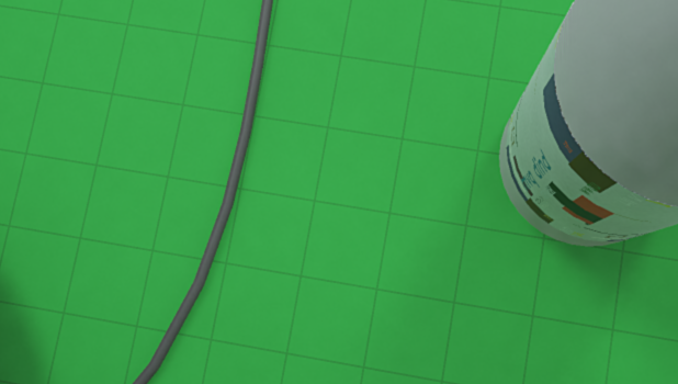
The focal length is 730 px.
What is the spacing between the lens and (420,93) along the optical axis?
210 millimetres

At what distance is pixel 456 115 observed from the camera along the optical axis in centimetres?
20.8

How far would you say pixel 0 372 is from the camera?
0.683ft

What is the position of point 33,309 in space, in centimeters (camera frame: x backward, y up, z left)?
(-21.0, -3.4, 8.7)

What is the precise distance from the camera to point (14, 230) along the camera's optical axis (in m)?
0.21

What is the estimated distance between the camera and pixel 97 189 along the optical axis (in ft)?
0.70

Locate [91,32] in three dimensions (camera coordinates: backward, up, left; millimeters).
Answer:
(-222, 48, 74)

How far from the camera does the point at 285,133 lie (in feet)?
0.70

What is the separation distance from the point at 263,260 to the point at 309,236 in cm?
1.5

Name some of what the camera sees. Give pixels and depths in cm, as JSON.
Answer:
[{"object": "bottle", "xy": [673, 91], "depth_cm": 10.1}]

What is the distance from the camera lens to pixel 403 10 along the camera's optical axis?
0.705ft

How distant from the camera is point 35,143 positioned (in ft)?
0.72
